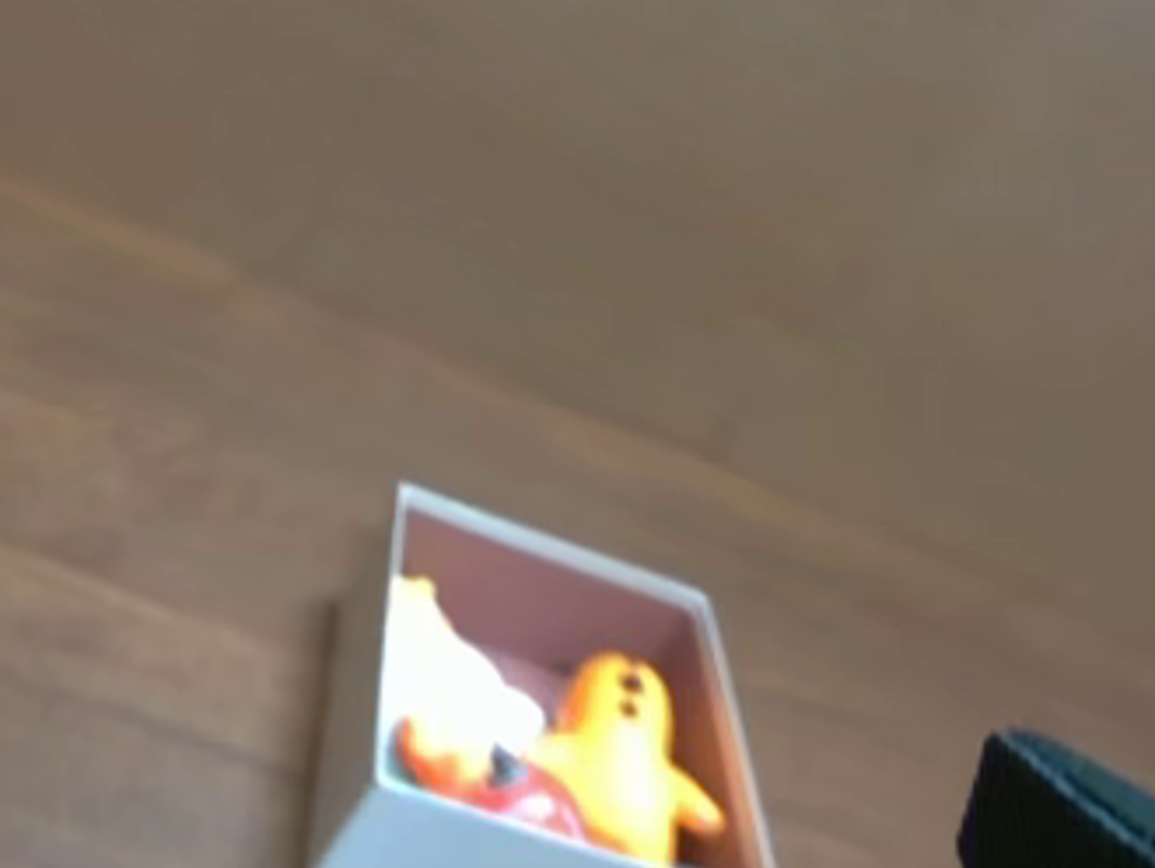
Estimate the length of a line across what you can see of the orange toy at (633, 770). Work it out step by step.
Actual size ≈ 8.6 cm
Edges: (572, 685), (675, 827)
Size in pixels = sqrt((675 - 572)^2 + (827 - 685)^2) = 175 px
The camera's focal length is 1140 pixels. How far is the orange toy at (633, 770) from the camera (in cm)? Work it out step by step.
Depth = focal length * actual size / size in pixels = 1140 * 8.6 / 175 = 56.0 cm
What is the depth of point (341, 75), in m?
0.804
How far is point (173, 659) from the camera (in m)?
0.570
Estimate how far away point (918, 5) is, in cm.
76.2
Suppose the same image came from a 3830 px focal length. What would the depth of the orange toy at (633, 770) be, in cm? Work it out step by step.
Depth = focal length * actual size / size in pixels = 3830 * 8.6 / 175 = 188.2 cm
